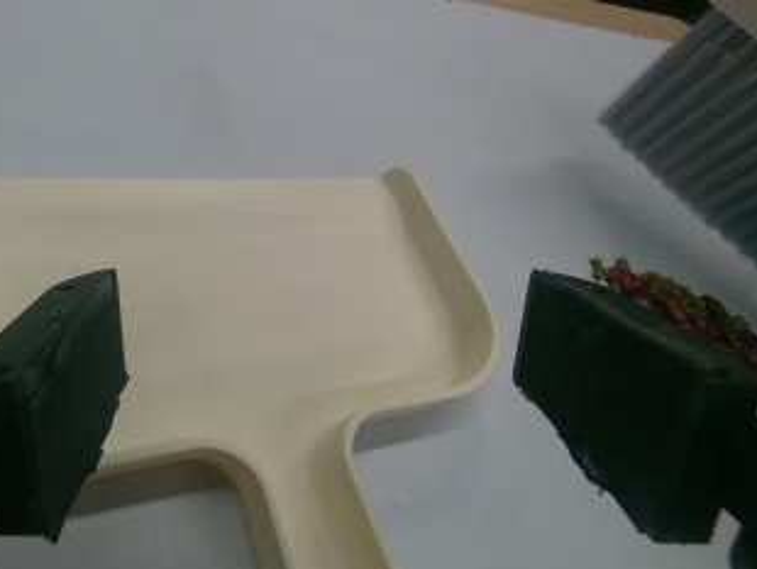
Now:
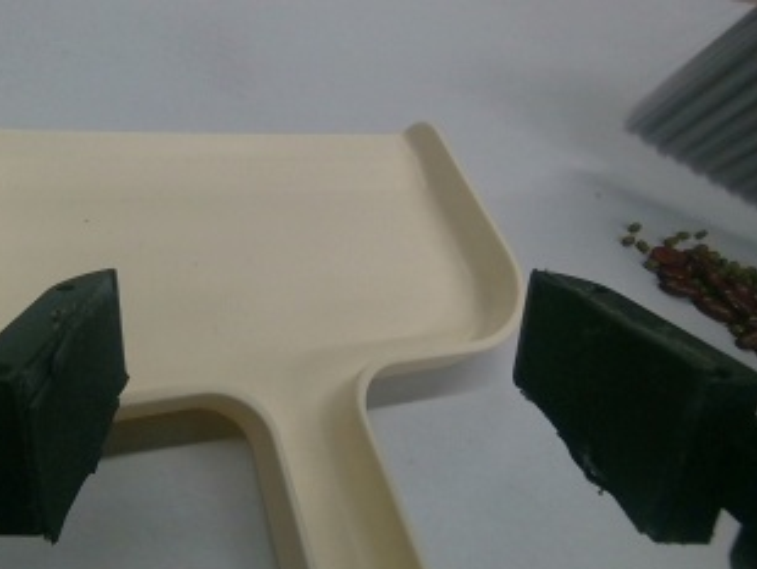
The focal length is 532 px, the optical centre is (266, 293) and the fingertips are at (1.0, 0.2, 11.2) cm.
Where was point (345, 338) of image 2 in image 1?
[330, 383]
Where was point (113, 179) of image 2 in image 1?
[100, 226]
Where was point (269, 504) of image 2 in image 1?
[259, 553]
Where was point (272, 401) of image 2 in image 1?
[259, 450]
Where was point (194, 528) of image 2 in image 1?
out of view
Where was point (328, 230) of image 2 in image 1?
[310, 275]
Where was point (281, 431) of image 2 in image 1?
[270, 479]
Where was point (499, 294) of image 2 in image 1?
[476, 337]
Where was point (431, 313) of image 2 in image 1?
[411, 357]
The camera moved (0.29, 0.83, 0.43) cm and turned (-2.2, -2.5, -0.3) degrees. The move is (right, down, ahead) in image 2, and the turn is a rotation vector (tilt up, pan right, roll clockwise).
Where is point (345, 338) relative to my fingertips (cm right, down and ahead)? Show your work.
In image 1: (330, 383)
Lens distortion: small
Corrected for the turn = (330, 383) rotated by (2.2, 2.5, 0.3) degrees = (353, 363)
Disparity in y = 363 − 338 = 25 px
Pixels from centre = 363 − 293 = 70 px
Depth = (focal length × move down − pixels from centre × move ahead) / disparity = (532 × 0.83 − 70 × 0.43) / 25 = (441.56 − 30.1) / 25 = 411.46 / 25 = 16.5 cm
Right of the camera = (x − centre x) × depth / focal length = (345 − 266) × 16.5 / 532 = 2.5 cm
Down from the camera = (y − centre y) × depth / focal length = (338 − 293) × 16.5 / 532 = 1.4 cm
From the fingertips = (right, down, depth) − fingertips = (2.5, 1.4, 16.5) − (1.0, 0.2, 11.2) = (1.5, 1.2, 5.3) cm
Between the fingers? no
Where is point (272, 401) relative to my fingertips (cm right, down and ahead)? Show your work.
In image 1: (259, 450)
Lens distortion: small
Corrected for the turn = (259, 450) rotated by (2.2, 2.5, 0.3) degrees = (281, 428)
Disparity in y = 428 − 401 = 27 px
Pixels from centre = 428 − 293 = 135 px
Depth = (focal length × move down − pixels from centre × move ahead) / disparity = (532 × 0.83 − 135 × 0.43) / 27 = (441.56 − 58.05) / 27 = 383.51 / 27 = 14.2 cm
Right of the camera = (x − centre x) × depth / focal length = (272 − 266) × 14.2 / 532 = 0.2 cm
Down from the camera = (y − centre y) × depth / focal length = (401 − 293) × 14.2 / 532 = 2.9 cm
From the fingertips = (right, down, depth) − fingertips = (0.2, 2.9, 14.2) − (1.0, 0.2, 11.2) = (-0.8, 2.7, 3.0) cm
Between the fingers? no
